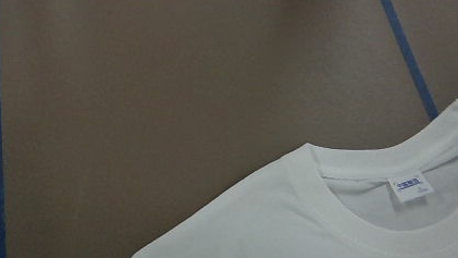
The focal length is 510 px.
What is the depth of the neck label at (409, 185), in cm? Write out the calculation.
Real size: about 3.1 cm
Edges: (392, 191), (425, 180)
Size in the image = sqrt((425 - 392)^2 + (191 - 180)^2) = 35 px
Depth = focal length * real size / size in the image = 510 * 3.1 / 35 = 45.2 cm
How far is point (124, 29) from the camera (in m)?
0.508
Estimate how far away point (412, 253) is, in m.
0.412
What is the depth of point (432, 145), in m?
0.448
